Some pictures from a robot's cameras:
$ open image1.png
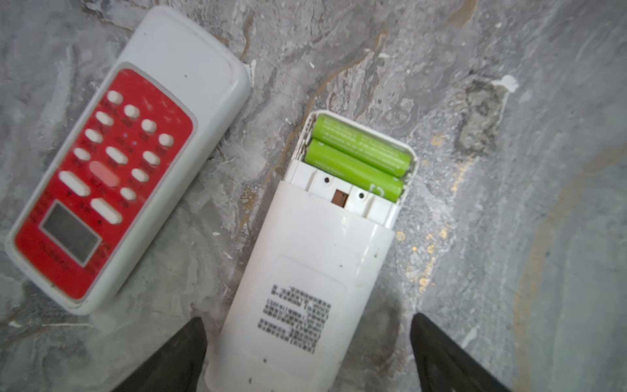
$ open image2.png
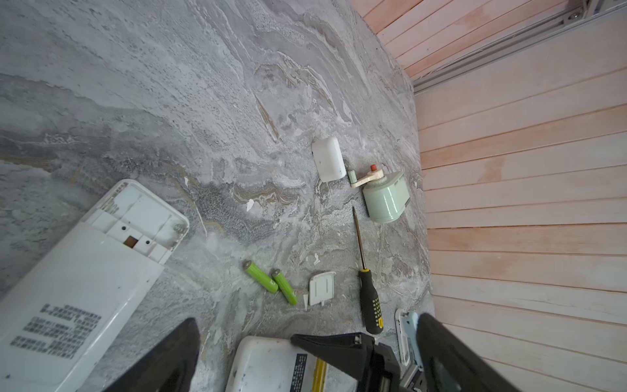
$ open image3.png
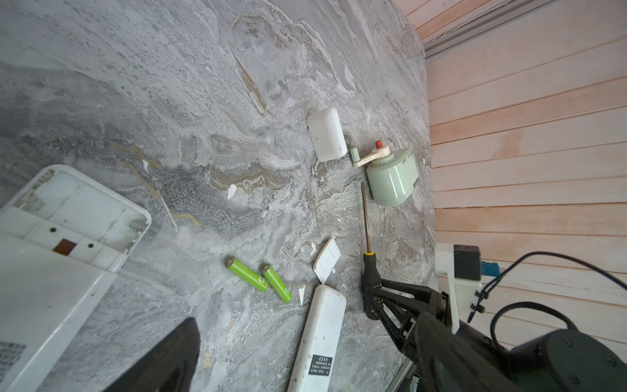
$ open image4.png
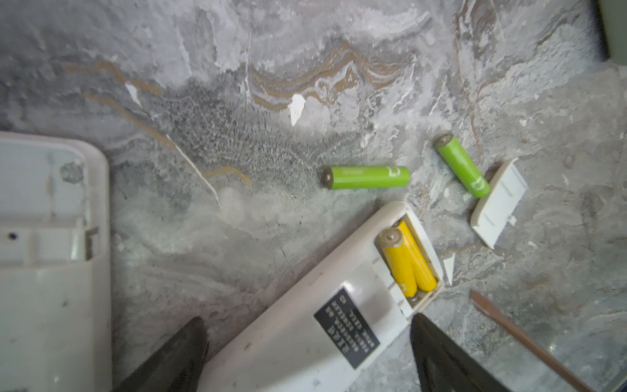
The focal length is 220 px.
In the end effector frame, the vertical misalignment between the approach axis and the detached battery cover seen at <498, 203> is 21 millimetres up.
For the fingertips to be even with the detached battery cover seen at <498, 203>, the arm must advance 67 millimetres.
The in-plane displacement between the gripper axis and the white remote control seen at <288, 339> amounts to 7 millimetres to the left and 4 millimetres down.
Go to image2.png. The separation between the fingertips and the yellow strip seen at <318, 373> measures 206 millimetres.
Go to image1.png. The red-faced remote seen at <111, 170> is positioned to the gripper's left.
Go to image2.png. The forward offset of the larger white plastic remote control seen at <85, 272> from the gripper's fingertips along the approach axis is 35 millimetres.
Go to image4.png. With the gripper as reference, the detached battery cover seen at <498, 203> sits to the right.
